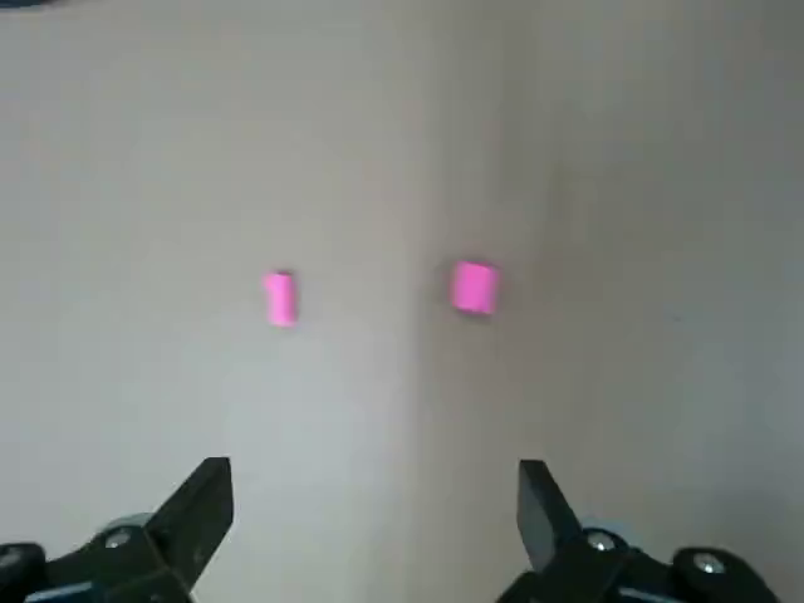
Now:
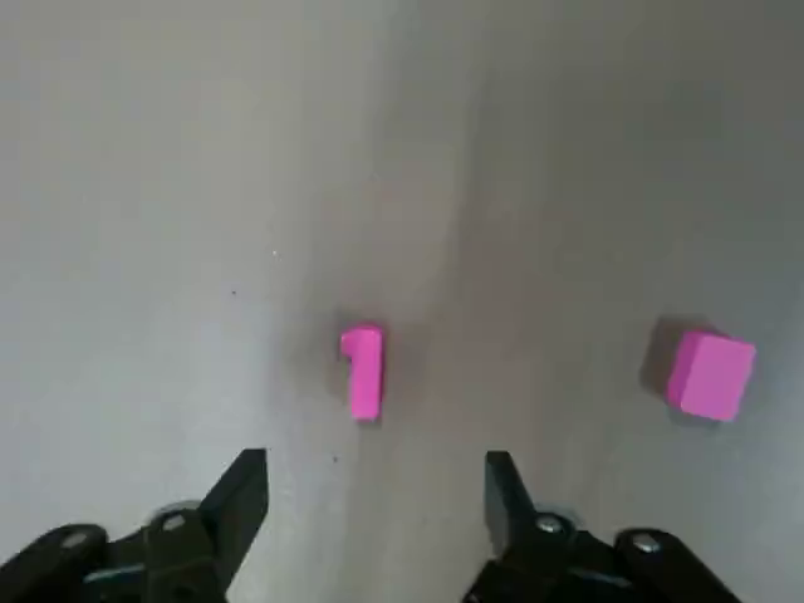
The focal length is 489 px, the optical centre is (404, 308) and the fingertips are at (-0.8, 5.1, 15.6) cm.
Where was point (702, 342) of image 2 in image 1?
[461, 265]
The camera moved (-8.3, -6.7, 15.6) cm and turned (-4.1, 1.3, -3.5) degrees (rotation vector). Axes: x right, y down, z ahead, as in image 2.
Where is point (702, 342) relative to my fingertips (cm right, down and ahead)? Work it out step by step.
In image 1: (461, 265)
Lens distortion: small
Without the rotation = (461, 265) rotated by (4.1, -1.3, 3.5) degrees = (454, 233)
Disparity in x = 454 − 702 = -248 px
Pixels from centre = 454 − 404 = 50 px
Depth = (focal length × move right − pixels from centre × move ahead) ÷ disparity = (489 × (-8.3) − 50 × 15.6) ÷ (-248) = (-4058.7 − 780) ÷ (-248) = -4838.7 ÷ (-248) = 19.5 cm
Right of the camera = (x − centre x) × depth ÷ focal length = (702 − 404) × 19.5 ÷ 489 = 11.9 cm
Down from the camera = (y − centre y) × depth ÷ focal length = (342 − 308) × 19.5 ÷ 489 = 1.4 cm
From the fingertips = (right, down, depth) − fingertips = (11.9, 1.4, 19.5) − (-0.8, 5.1, 15.6) = (12.7, -3.7, 3.9) cm
If I closed now, would that point be between the fingertips? no
